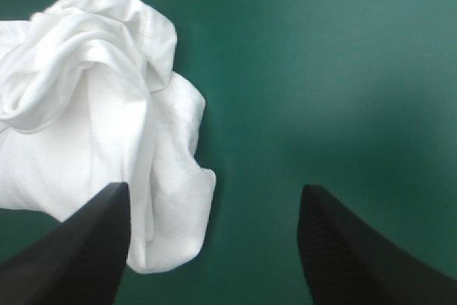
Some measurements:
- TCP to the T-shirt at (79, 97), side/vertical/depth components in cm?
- left: 6.8 centimetres, up: 1.0 centimetres and forward: 8.2 centimetres
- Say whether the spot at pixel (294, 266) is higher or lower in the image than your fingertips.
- lower
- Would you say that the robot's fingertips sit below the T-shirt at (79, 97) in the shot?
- yes
